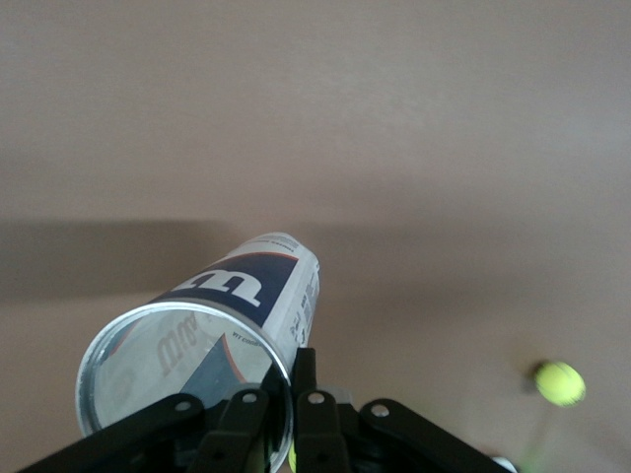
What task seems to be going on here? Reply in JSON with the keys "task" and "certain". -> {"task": "handling a tennis ball can with the gripper", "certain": false}
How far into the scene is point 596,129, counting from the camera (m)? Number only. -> 0.553
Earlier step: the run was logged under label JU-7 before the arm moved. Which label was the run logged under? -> JU-7
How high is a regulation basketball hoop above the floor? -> A regulation basketball hoop is 10 feet, or about 3.05 metres, above the floor.
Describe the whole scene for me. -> A black gripper holds a clear can with a blue and white label by its rim, with the open end facing the camera. A yellow-green tennis ball is off to the right on a plain beige-brown surface. Soft shadows fall across the surface, and parts of other things show at the bottom edge.
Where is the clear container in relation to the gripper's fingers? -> The clear container is between the black gripper fingers, held by its rim.
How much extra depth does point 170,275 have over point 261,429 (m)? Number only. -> 0.310
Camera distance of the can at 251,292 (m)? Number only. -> 0.160
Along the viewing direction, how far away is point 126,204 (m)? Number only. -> 0.378
